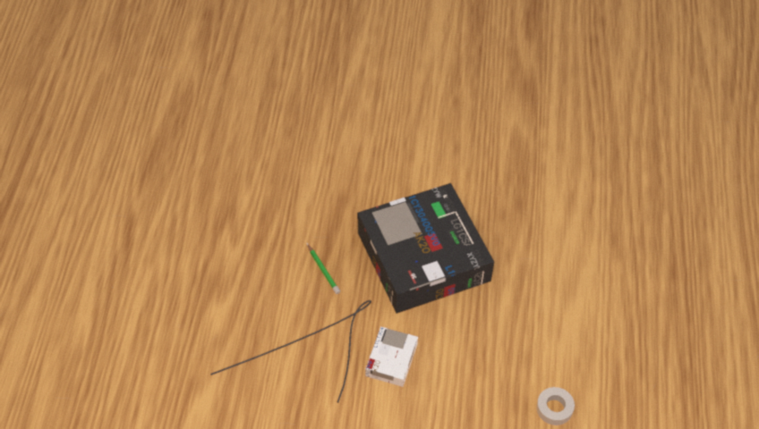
**Question:** Tell me the distance from the camera to the spot at column 576, row 28. Answer in meters. Digits only.
**Answer:** 2.48

**Question:** Give me the depth of the box at pixel column 391, row 357. Answer in meters. Digits only.
**Answer:** 1.97

**Question:** If I'm looking through this camera, how far away is the spot at column 99, row 299, in meters? Digits only.
**Answer:** 2.06

**Question:** Work out how far the spot at column 546, row 24 is from the camera's viewpoint. Answer in meters. Digits only.
**Answer:** 2.48

**Question:** Give the 3D distance separating the spot at column 546, row 24 and the box at pixel column 391, row 357. Answer in meters. Digits only.
**Answer:** 0.89

**Question:** How far off is the pencil at pixel column 324, row 270 from whoever took this picture, in meters? Digits only.
**Answer:** 2.10

**Question:** does the spot at column 321, row 318 sit further than 1 m away from the lens
**Answer:** yes

**Question:** Please give distance of the pencil at pixel column 324, row 270 from the spot at column 293, row 312. Answer in meters. Digits only.
**Answer:** 0.10

